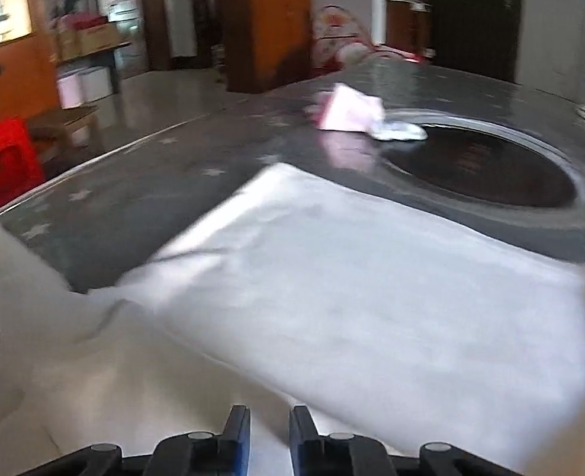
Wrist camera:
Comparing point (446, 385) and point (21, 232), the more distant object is point (21, 232).
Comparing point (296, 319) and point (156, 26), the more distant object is point (156, 26).
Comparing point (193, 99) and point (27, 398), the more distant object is point (193, 99).
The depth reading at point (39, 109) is 1.874 m.
